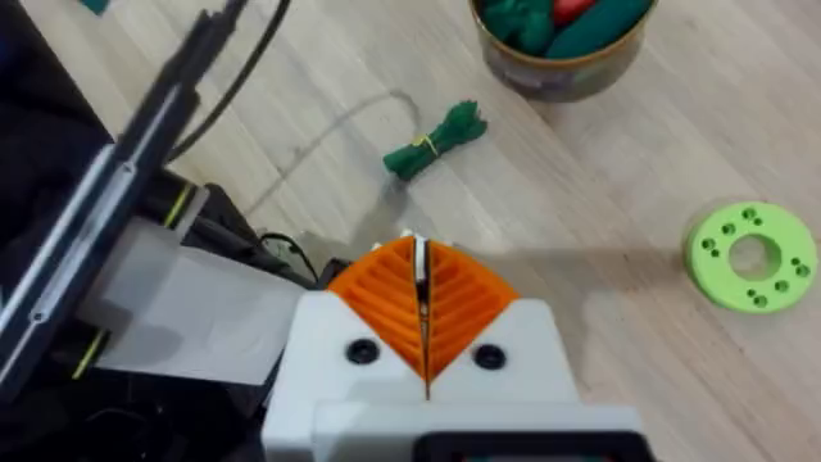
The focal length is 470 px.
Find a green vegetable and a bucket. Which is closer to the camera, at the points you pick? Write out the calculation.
Green vegetable: pixel (436, 141), depth: about 42.7 cm
Bucket: pixel (563, 37), depth: about 35.2 cm
Comparison: 35.2 < 42.7
Answer: bucket
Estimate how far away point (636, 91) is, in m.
0.412
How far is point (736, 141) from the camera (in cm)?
39.5
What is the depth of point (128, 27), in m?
0.523
